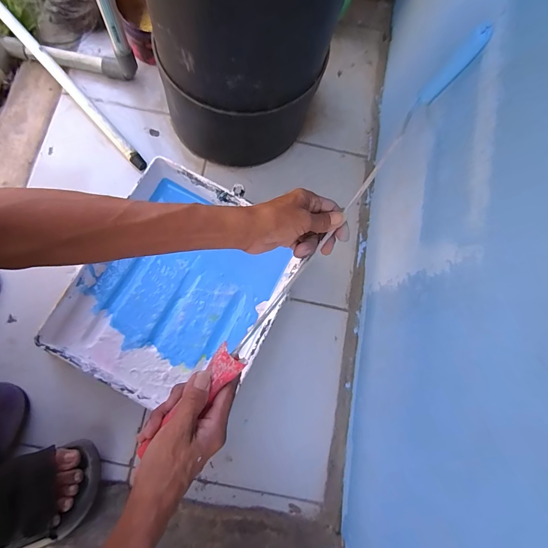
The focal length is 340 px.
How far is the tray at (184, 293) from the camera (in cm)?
53.9
